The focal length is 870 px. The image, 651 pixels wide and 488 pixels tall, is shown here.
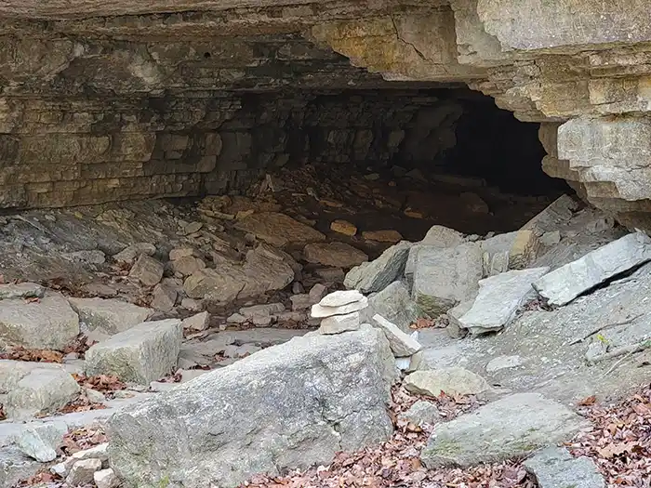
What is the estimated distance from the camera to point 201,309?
43.6ft

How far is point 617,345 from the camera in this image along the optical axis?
23.0ft

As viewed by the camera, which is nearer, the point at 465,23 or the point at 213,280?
the point at 465,23

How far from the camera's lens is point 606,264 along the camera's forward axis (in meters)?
8.59

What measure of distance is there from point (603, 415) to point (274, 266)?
947 cm

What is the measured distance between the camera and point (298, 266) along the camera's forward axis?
15109 mm

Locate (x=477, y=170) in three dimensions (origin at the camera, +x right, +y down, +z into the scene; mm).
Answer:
(3972, -1919, 22672)

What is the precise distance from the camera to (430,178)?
20.5m

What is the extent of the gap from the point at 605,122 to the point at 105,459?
5.47 m

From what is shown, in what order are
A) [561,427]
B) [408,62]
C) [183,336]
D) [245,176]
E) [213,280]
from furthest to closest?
[245,176] → [213,280] → [183,336] → [408,62] → [561,427]

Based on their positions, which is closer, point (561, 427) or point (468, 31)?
point (561, 427)

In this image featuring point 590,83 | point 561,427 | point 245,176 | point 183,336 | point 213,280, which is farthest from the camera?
point 245,176

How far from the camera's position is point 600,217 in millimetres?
10398

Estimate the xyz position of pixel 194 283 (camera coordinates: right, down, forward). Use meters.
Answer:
(-2.07, 0.62, 13.76)

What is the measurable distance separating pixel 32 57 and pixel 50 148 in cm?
261

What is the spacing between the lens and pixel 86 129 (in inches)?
558

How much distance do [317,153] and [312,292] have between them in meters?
6.49

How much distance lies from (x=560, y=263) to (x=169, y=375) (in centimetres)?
456

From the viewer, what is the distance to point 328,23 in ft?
33.3

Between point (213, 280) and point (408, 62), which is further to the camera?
point (213, 280)

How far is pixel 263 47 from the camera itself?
42.5 feet

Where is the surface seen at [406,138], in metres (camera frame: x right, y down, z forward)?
(2.03, -2.62, 21.67)

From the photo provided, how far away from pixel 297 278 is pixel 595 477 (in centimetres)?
1012
